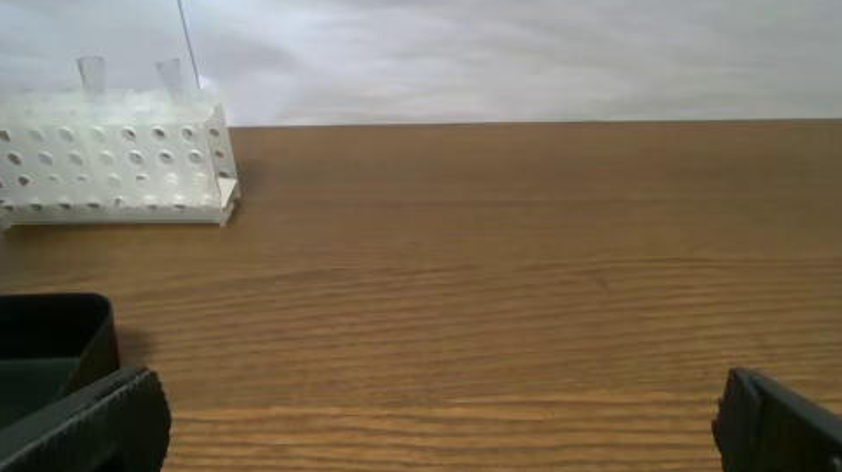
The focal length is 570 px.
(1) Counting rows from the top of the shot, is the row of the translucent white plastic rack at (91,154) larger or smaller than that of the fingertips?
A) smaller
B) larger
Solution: A)
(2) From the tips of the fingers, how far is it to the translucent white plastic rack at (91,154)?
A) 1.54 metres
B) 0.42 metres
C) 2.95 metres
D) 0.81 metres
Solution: B)
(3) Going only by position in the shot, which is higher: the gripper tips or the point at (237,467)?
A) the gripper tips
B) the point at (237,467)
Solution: A)
